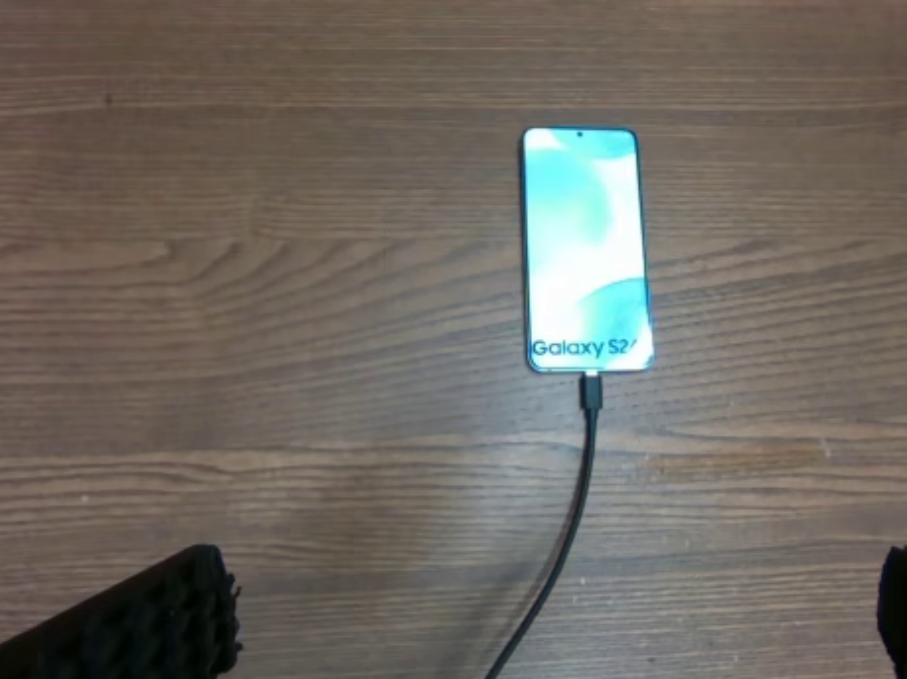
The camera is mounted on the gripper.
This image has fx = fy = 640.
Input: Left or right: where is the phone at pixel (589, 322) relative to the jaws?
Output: right
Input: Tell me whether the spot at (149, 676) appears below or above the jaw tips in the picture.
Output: below
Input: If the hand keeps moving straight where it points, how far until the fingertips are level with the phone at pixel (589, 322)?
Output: 286 mm
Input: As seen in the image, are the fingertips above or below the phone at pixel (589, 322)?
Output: below
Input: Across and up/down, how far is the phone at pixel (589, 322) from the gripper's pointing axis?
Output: 27 mm to the right, 80 mm down
